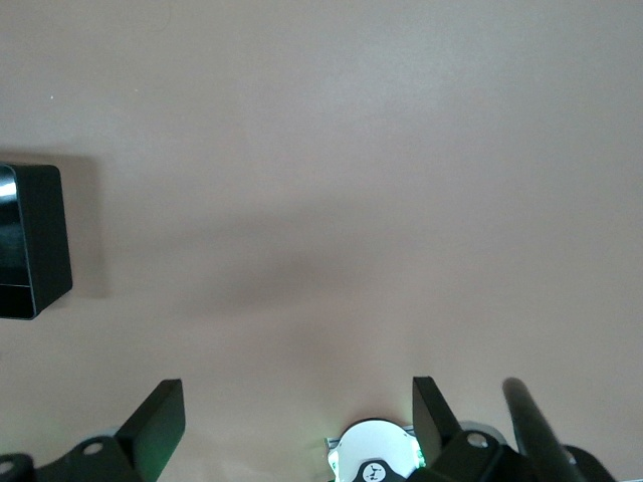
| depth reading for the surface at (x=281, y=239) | 65.1cm. |
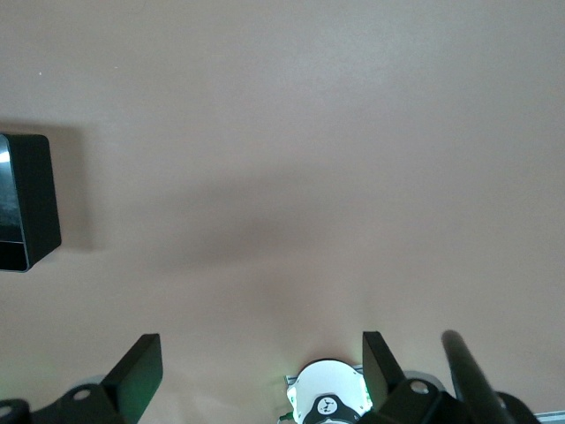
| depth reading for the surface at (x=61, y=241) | 68.9cm. |
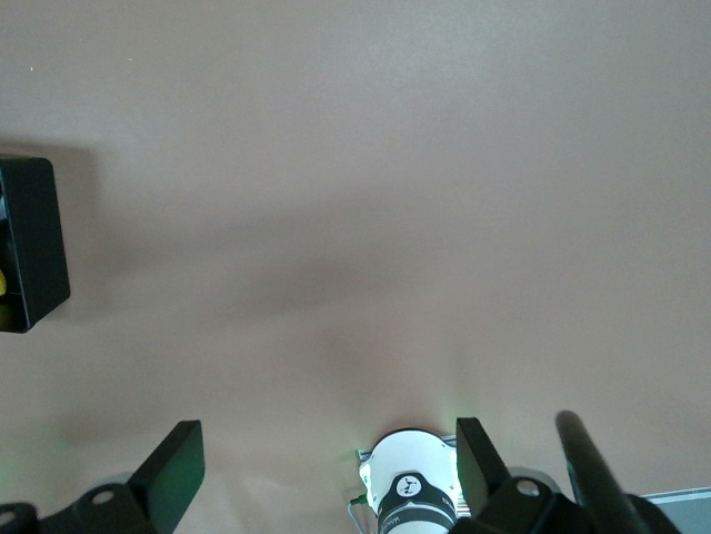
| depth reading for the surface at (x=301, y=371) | 71.7cm. |
